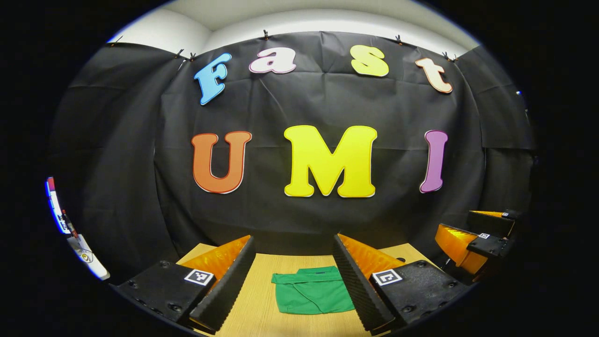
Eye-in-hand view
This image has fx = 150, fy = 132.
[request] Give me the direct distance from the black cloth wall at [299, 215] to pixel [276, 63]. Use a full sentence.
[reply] distance from the black cloth wall at [299, 215] to pixel [276, 63] is roughly 671 millimetres
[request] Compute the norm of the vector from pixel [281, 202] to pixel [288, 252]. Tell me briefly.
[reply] distance from pixel [281, 202] to pixel [288, 252] is roughly 266 millimetres
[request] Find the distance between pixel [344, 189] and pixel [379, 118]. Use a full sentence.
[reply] The segment joining pixel [344, 189] and pixel [379, 118] has a length of 331 millimetres.
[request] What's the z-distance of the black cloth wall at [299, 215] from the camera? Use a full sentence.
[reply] The black cloth wall at [299, 215] sits 518 millimetres from the camera.
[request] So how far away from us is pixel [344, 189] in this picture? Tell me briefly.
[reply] Measured from the camera, pixel [344, 189] is 501 millimetres away.
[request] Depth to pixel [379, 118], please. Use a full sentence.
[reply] From the look of it, pixel [379, 118] is 472 millimetres from the camera.
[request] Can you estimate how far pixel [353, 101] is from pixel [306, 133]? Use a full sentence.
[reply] The segment joining pixel [306, 133] and pixel [353, 101] has a length of 222 millimetres.
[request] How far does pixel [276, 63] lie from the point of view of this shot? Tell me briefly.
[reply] The distance from the camera to pixel [276, 63] is 446 millimetres.
